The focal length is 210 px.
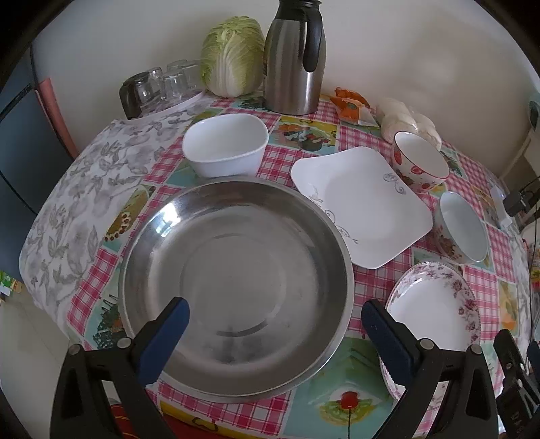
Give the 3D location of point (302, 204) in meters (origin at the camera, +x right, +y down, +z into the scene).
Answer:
(0.033, -0.037, 0.226)

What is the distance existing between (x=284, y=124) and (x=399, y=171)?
8.91 inches

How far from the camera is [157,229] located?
213 millimetres

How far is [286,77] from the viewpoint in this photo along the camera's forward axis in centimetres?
31.1

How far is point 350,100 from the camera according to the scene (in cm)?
35.5

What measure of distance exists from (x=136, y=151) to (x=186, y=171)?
158 millimetres

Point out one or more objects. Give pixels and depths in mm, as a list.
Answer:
- steel basin (236, 287): 208 mm

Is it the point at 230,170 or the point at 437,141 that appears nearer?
the point at 230,170

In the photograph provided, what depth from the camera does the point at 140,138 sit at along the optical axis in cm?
34.2

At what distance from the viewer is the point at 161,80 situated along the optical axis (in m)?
0.335

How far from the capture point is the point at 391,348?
0.226ft

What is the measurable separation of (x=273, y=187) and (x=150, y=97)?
0.494 m

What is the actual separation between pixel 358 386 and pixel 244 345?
0.125 metres

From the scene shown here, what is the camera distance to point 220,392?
0.130m

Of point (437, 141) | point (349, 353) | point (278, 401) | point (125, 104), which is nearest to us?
point (278, 401)

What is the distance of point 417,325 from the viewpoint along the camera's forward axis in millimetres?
185

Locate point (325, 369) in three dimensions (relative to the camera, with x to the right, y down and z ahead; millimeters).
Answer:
(51, 128, 168)
